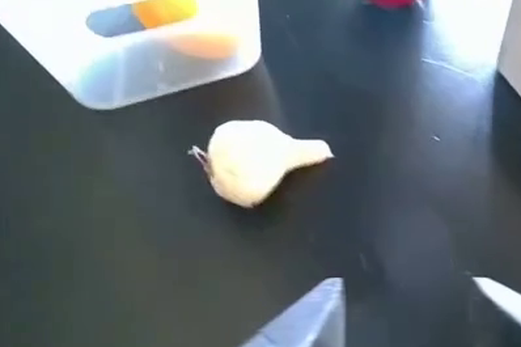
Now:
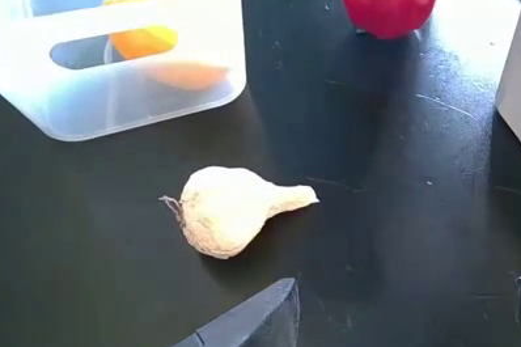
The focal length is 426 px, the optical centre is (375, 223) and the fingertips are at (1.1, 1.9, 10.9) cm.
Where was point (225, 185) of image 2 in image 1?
[247, 138]
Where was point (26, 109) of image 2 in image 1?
[62, 78]
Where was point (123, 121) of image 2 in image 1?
[149, 90]
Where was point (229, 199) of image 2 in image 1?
[251, 151]
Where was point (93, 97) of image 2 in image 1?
[121, 66]
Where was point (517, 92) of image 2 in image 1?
[517, 50]
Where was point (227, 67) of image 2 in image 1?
[240, 37]
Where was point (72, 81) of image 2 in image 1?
[103, 50]
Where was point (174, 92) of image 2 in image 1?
[194, 61]
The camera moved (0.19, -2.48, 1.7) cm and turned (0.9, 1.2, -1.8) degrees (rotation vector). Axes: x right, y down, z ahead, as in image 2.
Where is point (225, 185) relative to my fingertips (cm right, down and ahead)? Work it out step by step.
Same point in image 1: (247, 138)
Lens distortion: small
Without the rotation = (247, 138) rotated by (-0.9, -1.2, 1.8) degrees = (240, 140)
Shift in y = 140 − 185 = -45 px
Pixels from centre = 140 − 223 = -83 px
Depth = (focal length × move down − pixels from centre × move ahead) / shift = (426 × (-2.48) − (-83) × 1.7) / (-45) = (-1056.48 − (-141.1)) / (-45) = -915.38 / (-45) = 20.3 cm
Right of the camera = (x − centre x) × depth / focal length = (225 − 375) × 20.3 / 426 = -7.1 cm
Down from the camera = (y − centre y) × depth / focal length = (185 − 223) × 20.3 / 426 = -1.8 cm
Offset = (right, down, depth) − fingertips = (-7.1, -1.8, 20.3) − (1.1, 1.9, 10.9) = (-8.2, -3.7, 9.4) cm
Would closing now pinch that exact spot? no
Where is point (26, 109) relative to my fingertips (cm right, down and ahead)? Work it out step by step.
Same point in image 1: (62, 78)
Lens distortion: small
Without the rotation = (62, 78) rotated by (-0.9, -1.2, 1.8) degrees = (54, 73)
Shift in y = 73 − 109 = -36 px
Pixels from centre = 73 − 223 = -150 px
Depth = (focal length × move down − pixels from centre × move ahead) / shift = (426 × (-2.48) − (-150) × 1.7) / (-36) = (-1056.48 − (-255)) / (-36) = -801.48 / (-36) = 22.3 cm
Right of the camera ≈ -18.5 cm
Down from the camera ≈ -6.1 cm
Offset = (right, down, depth) − fingertips = (-18.5, -6.1, 22.3) − (1.1, 1.9, 10.9) = (-19.6, -8.0, 11.4) cm
Would closing now pinch that exact spot? no
